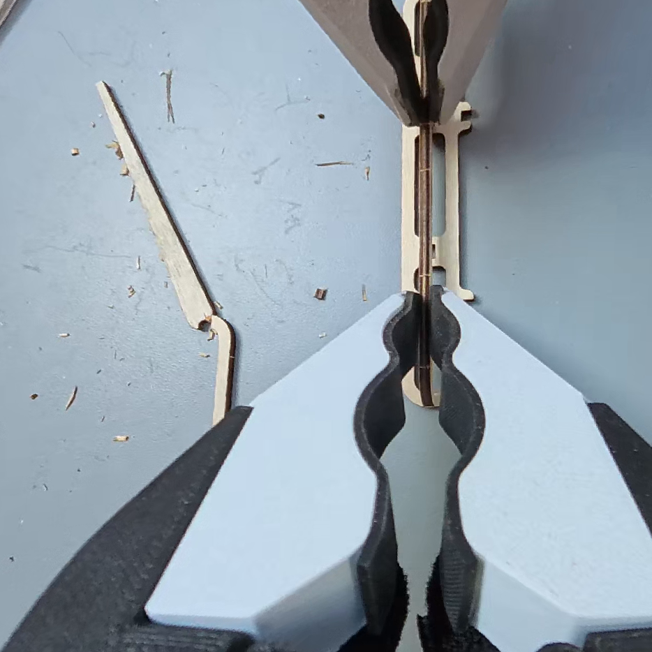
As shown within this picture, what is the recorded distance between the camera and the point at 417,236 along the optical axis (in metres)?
0.162

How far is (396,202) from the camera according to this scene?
0.169m

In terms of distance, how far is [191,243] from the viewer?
19.2cm

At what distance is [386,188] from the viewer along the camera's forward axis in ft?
0.563

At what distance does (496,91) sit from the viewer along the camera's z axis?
16.4cm

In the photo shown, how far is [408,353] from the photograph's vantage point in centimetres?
12.5

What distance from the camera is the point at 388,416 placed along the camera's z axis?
10.4 centimetres

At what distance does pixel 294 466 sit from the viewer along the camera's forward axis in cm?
8.6

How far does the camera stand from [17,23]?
9.28 inches
